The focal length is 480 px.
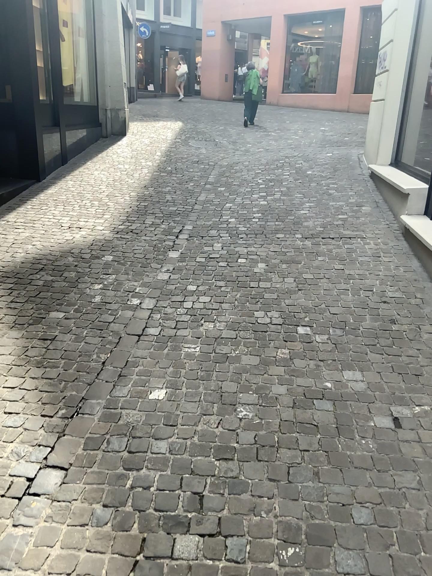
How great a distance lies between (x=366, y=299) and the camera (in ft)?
11.9

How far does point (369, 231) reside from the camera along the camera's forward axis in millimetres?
4949

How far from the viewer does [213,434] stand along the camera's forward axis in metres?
2.28

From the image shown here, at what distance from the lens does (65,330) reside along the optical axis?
3.18 metres

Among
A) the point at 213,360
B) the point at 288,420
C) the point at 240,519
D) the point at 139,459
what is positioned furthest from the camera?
the point at 213,360

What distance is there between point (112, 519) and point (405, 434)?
4.57 ft

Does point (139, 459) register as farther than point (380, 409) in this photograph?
No

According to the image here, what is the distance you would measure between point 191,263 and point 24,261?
147 cm

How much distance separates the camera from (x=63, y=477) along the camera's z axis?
201 cm

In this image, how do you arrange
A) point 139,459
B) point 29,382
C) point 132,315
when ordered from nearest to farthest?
point 139,459 → point 29,382 → point 132,315

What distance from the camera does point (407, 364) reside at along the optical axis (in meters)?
2.87

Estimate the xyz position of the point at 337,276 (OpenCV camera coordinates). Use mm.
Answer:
(1024, -41, 4008)

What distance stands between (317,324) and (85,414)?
5.53 feet

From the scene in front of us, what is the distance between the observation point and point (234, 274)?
410cm

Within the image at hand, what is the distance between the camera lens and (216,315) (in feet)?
11.4

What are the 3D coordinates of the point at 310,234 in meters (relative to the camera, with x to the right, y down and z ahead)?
(0.99, -0.49, 4.96)

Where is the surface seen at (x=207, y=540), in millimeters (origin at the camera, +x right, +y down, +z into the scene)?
(-29, 937, 1737)

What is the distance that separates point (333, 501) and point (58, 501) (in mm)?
1087

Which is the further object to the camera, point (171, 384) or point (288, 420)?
point (171, 384)

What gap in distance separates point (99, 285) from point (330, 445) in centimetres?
230

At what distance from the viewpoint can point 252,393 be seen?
2.60m

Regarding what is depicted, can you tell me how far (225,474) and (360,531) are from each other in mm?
568
